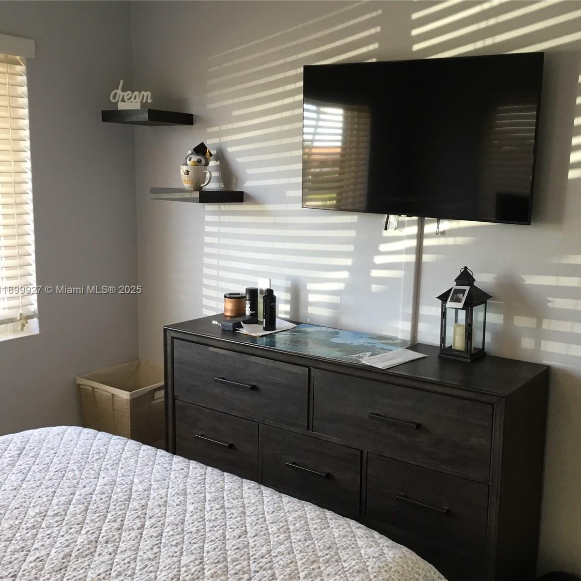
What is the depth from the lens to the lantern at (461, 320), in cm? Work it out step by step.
Edge pixels: (466, 266), (456, 359)
Real span across the view ≈ 33.7 cm
Span in pixels = √((466 − 456)² + (359 − 266)²) = 94 px
Focal length ≈ 690 px
Distance from the camera = focal length × real span ÷ span in pixels = 690 × 33.7 ÷ 94 = 247.4 cm
